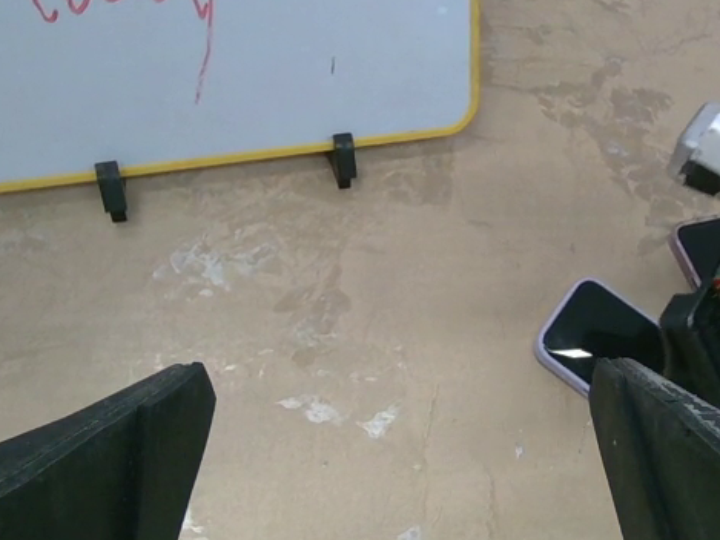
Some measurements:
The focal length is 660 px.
Input: the camera and the spot at (355, 425) more than 20 centimetres apart?
Output: yep
Input: does the camera sit more than 70 centimetres from the spot at (458, 17)
Output: nope
Input: Is the spot at (217, 218) further away from the camera than the spot at (126, 459)?
Output: yep
Input: For this image, is the spot at (212, 42) less than 100 centimetres away from the camera?
Output: yep
